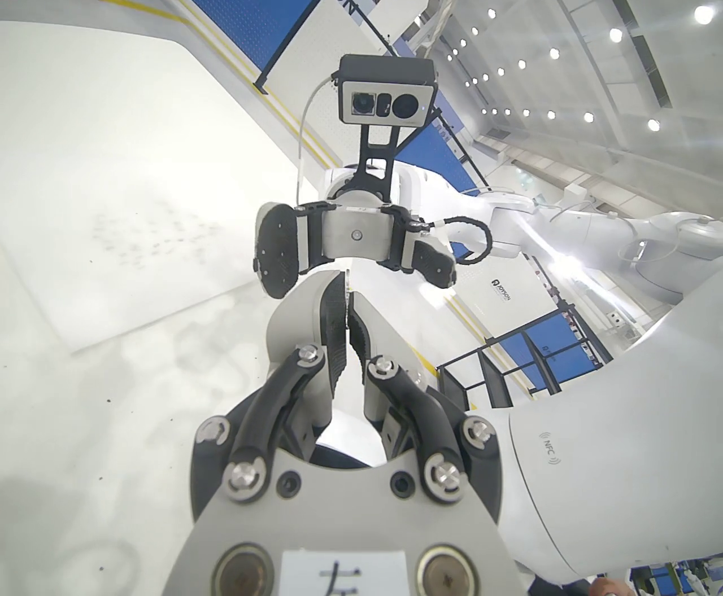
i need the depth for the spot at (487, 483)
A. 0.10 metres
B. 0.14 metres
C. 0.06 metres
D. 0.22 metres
C
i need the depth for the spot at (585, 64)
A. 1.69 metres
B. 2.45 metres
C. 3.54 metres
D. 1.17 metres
C
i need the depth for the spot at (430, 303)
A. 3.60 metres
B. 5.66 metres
A
